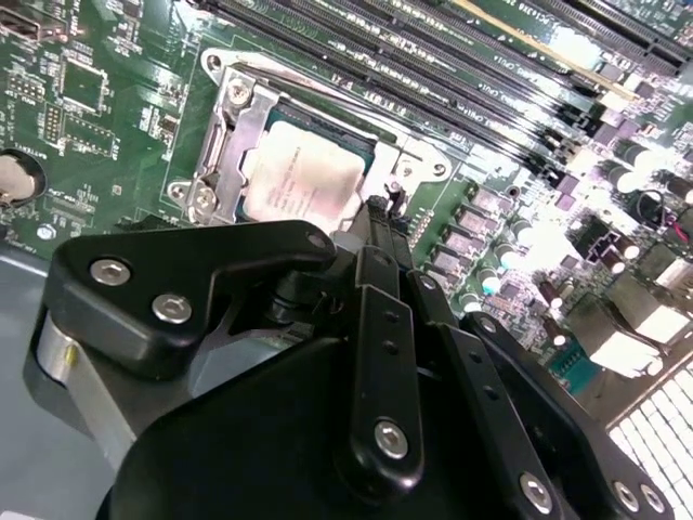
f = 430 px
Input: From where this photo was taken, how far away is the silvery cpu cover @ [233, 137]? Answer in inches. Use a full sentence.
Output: From the viewpoint of this photo, the silvery cpu cover @ [233, 137] is 6.4in away.
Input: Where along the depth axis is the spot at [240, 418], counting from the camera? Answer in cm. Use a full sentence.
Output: Seen from the camera, the spot at [240, 418] lies at a depth of 6.3cm.
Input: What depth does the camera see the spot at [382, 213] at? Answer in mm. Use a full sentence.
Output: The camera sees the spot at [382, 213] at a depth of 155mm.
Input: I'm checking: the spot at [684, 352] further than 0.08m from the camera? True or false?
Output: true
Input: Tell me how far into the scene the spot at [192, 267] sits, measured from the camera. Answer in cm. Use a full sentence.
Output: Seen from the camera, the spot at [192, 267] lies at a depth of 8.2cm.
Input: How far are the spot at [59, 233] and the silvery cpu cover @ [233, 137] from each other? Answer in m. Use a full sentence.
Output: Going straight from the spot at [59, 233] to the silvery cpu cover @ [233, 137] covers 0.102m.
